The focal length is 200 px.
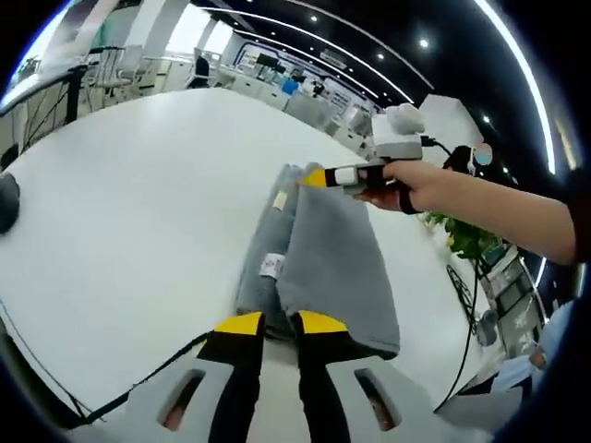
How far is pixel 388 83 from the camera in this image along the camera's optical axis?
3953 millimetres

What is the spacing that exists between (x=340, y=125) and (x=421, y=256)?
2550 millimetres

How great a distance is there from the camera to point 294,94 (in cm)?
205.9

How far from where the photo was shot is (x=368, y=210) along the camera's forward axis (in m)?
0.47

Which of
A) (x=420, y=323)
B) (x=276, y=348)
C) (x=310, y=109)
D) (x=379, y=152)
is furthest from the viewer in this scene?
(x=310, y=109)

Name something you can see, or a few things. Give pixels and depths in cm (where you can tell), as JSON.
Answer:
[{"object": "grey towel", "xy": [323, 254]}, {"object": "white table", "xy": [138, 194], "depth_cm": 17.7}]

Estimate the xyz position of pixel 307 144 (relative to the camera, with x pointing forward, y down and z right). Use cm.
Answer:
(64.2, -28.1, 7.2)

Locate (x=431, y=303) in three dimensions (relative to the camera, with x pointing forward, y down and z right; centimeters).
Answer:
(32.3, 17.4, 32.2)

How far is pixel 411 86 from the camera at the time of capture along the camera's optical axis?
3122mm

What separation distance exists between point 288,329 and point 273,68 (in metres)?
6.33

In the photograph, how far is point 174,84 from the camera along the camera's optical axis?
2266mm

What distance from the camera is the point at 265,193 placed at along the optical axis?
29.9 centimetres

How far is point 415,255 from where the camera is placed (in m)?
0.45

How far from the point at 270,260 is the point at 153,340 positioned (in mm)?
134

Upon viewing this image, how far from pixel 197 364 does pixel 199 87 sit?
8.512 ft

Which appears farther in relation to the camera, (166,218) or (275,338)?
(166,218)

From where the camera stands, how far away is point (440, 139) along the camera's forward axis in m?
2.27

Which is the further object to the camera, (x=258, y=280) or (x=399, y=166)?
(x=399, y=166)
